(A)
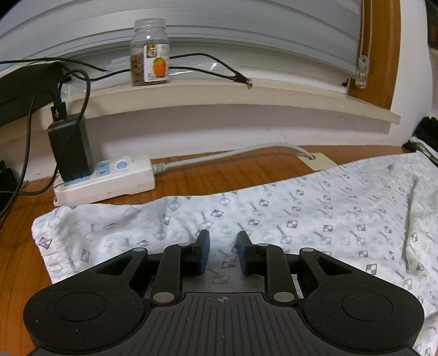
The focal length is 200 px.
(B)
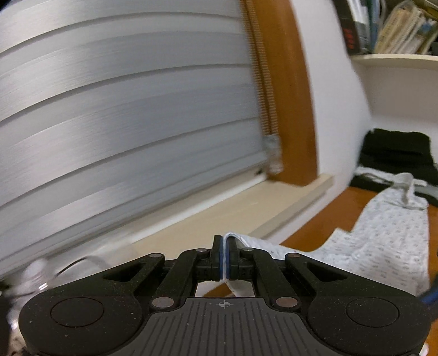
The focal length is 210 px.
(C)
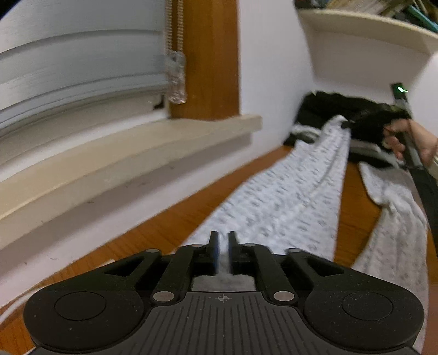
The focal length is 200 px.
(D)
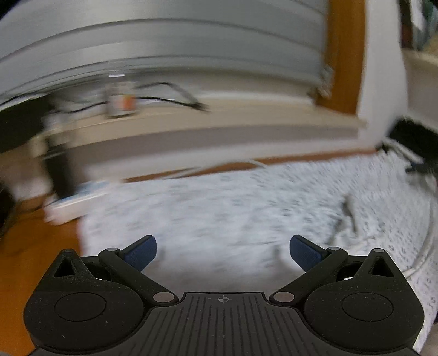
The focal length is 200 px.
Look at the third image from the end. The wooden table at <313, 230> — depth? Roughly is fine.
about 47 centimetres

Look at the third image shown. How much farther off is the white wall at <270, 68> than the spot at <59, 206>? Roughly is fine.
about 27 centimetres

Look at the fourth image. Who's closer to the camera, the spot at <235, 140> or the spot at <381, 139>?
the spot at <235, 140>

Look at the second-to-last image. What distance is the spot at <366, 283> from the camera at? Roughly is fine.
about 6 centimetres

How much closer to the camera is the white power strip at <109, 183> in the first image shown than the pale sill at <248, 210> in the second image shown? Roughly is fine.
20 centimetres

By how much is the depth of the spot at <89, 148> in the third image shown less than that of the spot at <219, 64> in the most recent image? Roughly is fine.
12 centimetres

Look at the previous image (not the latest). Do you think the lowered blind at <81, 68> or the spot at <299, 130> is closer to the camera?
the lowered blind at <81, 68>

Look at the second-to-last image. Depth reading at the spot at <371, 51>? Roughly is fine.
about 50 centimetres

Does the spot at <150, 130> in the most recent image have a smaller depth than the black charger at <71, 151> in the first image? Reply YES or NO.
NO

